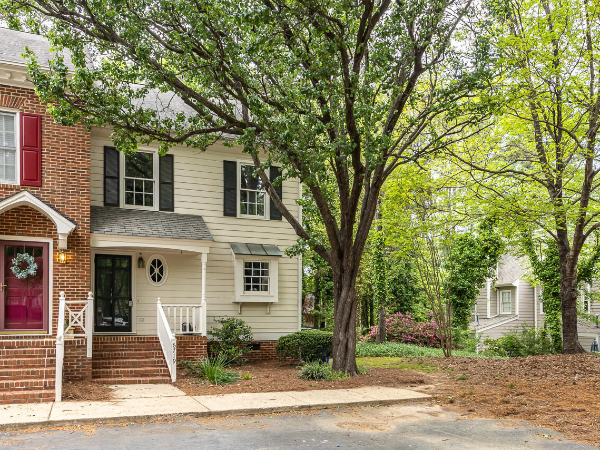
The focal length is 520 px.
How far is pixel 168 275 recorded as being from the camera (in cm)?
1245

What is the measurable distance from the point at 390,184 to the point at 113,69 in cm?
716

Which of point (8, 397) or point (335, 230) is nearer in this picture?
point (8, 397)

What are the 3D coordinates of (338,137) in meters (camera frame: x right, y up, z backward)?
(0.70, 1.60, -9.47)

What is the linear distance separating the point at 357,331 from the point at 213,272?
37.2ft

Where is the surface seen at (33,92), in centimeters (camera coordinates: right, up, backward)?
(-534, 266, -1025)

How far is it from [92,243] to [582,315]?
1659 cm

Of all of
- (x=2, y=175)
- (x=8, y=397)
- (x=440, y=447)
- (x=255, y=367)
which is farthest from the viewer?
(x=255, y=367)

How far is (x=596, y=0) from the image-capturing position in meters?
9.84

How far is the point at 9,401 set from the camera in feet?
25.0

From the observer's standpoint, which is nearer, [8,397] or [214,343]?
[8,397]

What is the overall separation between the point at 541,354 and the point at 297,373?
293 inches

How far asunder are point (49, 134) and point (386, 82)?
688 centimetres

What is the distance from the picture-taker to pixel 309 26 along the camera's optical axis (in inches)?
366

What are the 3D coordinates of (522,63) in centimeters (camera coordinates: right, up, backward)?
(444, 322, -1035)

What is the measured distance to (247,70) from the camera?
9.11 metres

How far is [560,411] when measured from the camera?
7747 millimetres

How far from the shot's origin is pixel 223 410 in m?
7.47

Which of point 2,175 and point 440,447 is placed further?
point 2,175

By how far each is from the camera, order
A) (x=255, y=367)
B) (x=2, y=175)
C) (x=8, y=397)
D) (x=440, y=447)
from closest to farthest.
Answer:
(x=440, y=447) → (x=8, y=397) → (x=2, y=175) → (x=255, y=367)

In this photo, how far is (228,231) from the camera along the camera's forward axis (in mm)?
13332

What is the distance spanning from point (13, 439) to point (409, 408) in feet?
18.3

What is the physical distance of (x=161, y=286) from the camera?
40.5 feet
